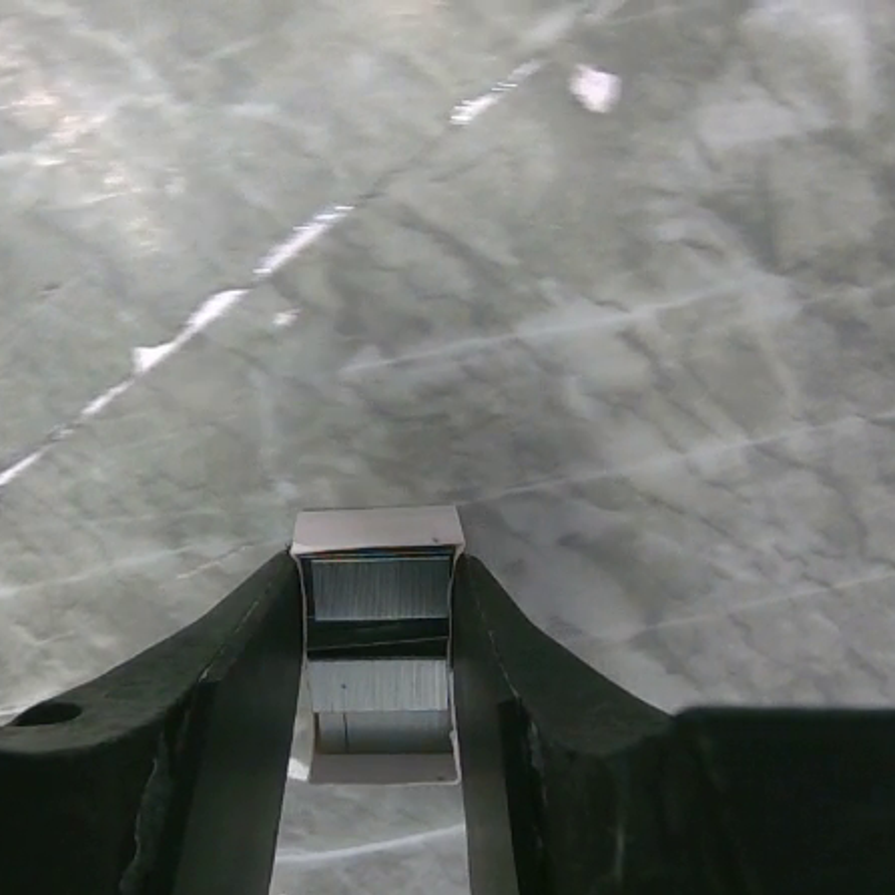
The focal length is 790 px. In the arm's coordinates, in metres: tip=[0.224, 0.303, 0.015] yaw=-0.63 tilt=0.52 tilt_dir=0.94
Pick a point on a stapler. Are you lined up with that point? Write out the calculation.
Stapler: at (380, 590)
Where the gripper would land: (375, 575)
Error right in the image ≈ 0.001 m
Error up in the image ≈ 0.000 m
Image right, in the arm's axes = (cos(yaw), sin(yaw)) = (cos(-0.63), sin(-0.63)) = (0.808, -0.589)
Image up, in the arm's axes = (-sin(yaw), cos(yaw)) = (0.589, 0.808)
Move = error right × image right + error up × image up = 0.001 × (0.808, -0.589) + 0.000 × (0.589, 0.808) = (0.001, -0.001) m
Goal = tip + move = (0.224, 0.303) + (0.001, -0.001) = (0.225, 0.302) m
Distance to move = √(0.001² + (-0.001)²) = 0.001 m
Lined up (within 0.02 m)? 0.001 < 0.02, so yes
